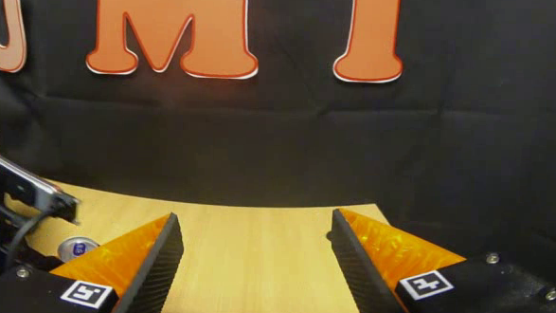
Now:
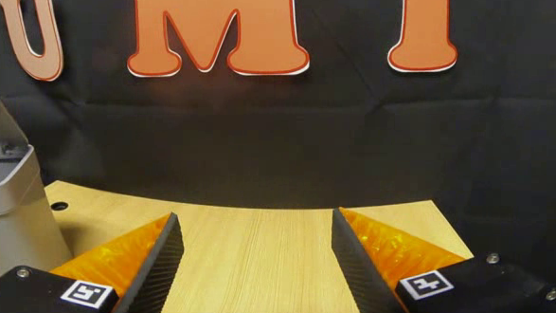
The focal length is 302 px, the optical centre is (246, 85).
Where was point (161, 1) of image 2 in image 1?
[122, 2]
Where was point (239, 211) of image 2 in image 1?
[187, 206]
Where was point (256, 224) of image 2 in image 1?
[203, 219]
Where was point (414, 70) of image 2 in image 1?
[358, 80]
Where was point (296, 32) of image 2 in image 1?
[247, 39]
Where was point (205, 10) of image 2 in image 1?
[162, 14]
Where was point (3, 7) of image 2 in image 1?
out of view
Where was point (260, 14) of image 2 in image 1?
[215, 20]
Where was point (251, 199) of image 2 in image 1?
[199, 195]
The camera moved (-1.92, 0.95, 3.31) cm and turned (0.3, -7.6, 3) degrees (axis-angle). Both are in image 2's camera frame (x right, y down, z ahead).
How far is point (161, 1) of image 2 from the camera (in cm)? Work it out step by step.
Match in image 1: (122, 2)
Lens distortion: too large to triangulate
Estimated depth ≈ 54.7 cm
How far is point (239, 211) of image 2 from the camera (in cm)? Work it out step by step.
Match in image 1: (187, 206)
Lens distortion: too large to triangulate
Estimated depth ≈ 66.5 cm
